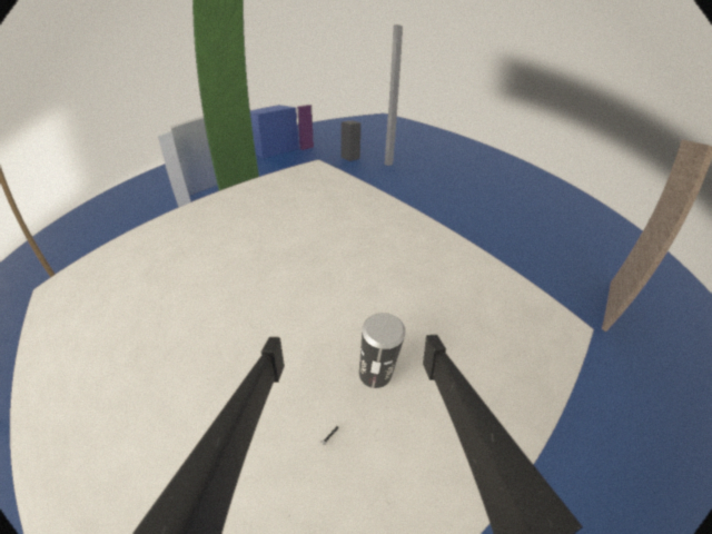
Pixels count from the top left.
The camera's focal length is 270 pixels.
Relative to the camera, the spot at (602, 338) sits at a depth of 44.4 inches.
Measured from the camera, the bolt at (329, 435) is 12.7 inches away.
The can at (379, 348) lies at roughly 11.7 inches from the camera.
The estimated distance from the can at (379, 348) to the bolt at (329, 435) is 6.2 inches.
